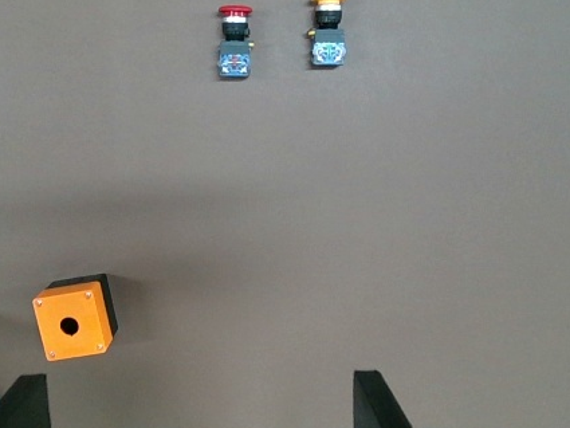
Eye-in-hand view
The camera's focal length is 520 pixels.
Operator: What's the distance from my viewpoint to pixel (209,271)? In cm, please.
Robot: Approximately 64.6 centimetres
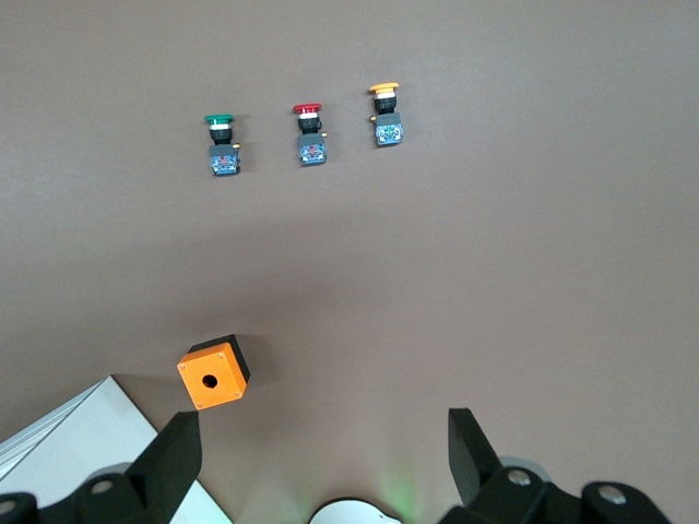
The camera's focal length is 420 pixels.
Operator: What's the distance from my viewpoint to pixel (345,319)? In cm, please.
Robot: Approximately 65.3 centimetres
